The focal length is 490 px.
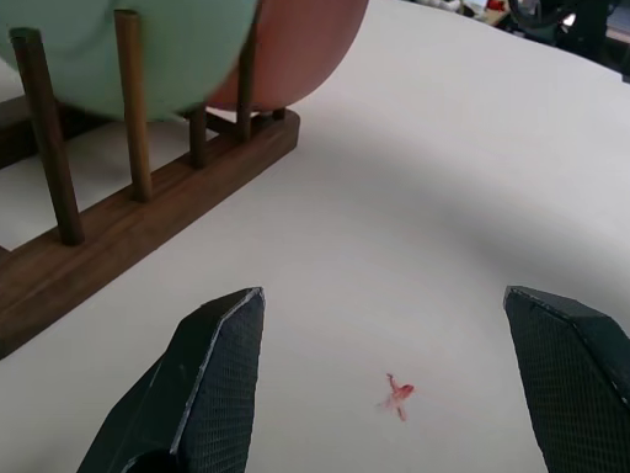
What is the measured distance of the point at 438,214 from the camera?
278mm

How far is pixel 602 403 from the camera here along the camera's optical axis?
0.064 metres

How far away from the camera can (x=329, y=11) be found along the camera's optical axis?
23.7 cm

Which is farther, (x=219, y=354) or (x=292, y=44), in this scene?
(x=292, y=44)

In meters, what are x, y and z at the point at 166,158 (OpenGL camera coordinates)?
(-0.084, 0.044, -0.283)

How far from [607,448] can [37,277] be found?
0.184m

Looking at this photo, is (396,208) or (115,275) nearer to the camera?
(115,275)

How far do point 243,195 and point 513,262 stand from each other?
0.489 feet

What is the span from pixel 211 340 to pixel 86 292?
0.458 ft

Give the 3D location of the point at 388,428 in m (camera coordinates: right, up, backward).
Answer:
(0.026, -0.068, -0.167)

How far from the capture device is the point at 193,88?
0.212 meters

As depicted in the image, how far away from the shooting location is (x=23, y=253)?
0.187m

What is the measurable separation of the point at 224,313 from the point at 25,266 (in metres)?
0.135

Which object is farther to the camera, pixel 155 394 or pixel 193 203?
pixel 193 203

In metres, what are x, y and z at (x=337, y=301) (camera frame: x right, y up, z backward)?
(0.010, -0.028, -0.213)

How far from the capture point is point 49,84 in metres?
0.162

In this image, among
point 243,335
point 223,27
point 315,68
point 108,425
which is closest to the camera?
point 108,425

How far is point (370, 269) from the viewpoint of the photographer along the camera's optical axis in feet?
0.762

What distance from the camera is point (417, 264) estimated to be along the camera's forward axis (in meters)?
0.240

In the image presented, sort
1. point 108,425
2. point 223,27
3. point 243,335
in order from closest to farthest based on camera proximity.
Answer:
point 108,425
point 243,335
point 223,27

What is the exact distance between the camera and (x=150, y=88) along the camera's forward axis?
0.205m

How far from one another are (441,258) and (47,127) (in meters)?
0.180

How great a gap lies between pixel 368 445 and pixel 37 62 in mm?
162
